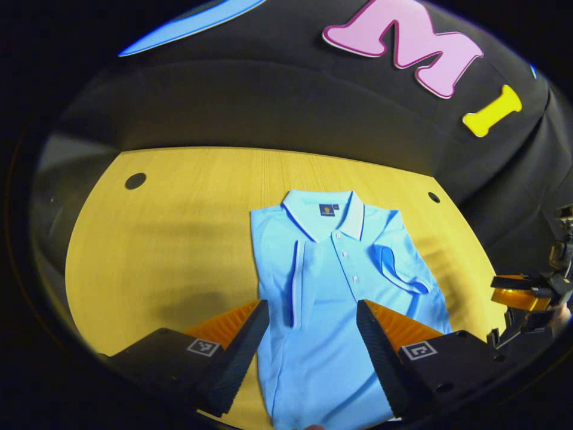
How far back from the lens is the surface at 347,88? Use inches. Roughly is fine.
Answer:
10 inches.
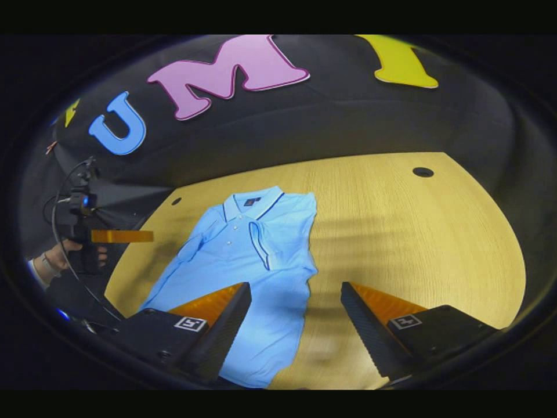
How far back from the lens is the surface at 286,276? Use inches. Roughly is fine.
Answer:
12 inches.
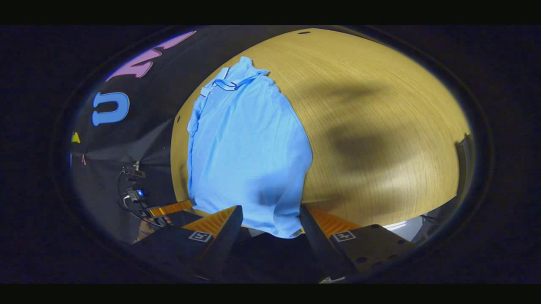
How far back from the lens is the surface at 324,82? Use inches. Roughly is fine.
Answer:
7 inches.
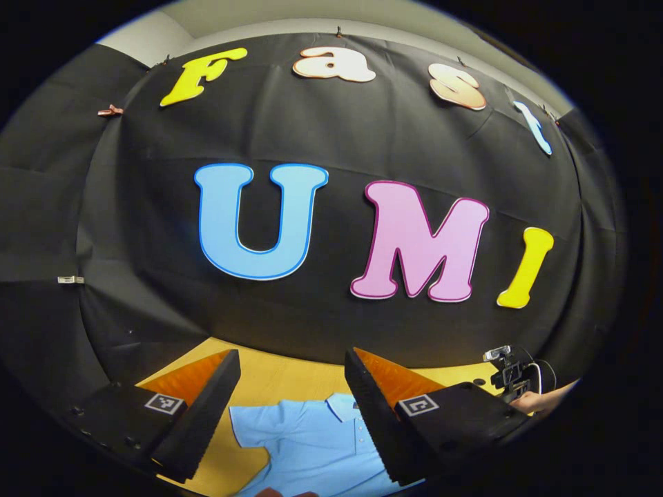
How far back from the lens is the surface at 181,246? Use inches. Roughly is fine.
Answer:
20 inches.
